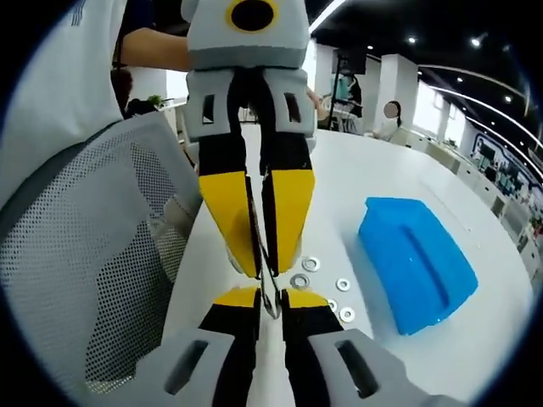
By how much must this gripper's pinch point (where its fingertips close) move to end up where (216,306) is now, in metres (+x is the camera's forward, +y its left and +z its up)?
(-0.049, 0.032, 0.013)

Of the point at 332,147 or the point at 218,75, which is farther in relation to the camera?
the point at 332,147

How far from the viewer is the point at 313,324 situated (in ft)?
0.214

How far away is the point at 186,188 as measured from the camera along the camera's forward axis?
10.32 inches

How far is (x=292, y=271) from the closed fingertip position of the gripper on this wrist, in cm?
5.3

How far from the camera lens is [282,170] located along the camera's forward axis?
80 mm

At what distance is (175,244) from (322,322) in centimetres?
22.4

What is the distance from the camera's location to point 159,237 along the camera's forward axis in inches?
7.77

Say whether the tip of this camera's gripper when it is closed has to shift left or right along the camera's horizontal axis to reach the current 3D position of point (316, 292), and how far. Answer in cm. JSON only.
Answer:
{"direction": "right", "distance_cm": 3.8}

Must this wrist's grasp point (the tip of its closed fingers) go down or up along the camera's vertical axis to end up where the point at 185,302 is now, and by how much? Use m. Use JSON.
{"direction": "down", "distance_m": 0.026}

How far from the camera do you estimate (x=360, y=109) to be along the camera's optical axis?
2.114m

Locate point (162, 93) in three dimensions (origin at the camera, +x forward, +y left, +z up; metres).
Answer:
(3.258, 2.829, 2.923)

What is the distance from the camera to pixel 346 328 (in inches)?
4.93

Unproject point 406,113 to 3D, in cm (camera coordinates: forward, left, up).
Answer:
(288.5, -312.8, 221.1)

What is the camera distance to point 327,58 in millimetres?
2996

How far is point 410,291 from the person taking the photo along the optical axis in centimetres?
11.4

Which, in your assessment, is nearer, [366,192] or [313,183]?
[313,183]

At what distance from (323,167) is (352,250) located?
0.244 meters

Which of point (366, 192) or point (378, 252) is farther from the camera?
point (366, 192)

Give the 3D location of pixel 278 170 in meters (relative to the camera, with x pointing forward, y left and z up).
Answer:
(0.080, -0.003, 0.017)

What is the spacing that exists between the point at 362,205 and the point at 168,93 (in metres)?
5.129

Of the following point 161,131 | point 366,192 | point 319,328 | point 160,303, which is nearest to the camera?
point 319,328

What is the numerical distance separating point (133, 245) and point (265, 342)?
0.169 meters

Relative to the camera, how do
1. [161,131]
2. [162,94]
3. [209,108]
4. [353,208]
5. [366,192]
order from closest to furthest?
[209,108] → [161,131] → [353,208] → [366,192] → [162,94]

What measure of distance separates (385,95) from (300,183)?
15.435 feet

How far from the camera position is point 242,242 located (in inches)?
2.82

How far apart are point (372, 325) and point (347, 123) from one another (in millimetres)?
2575
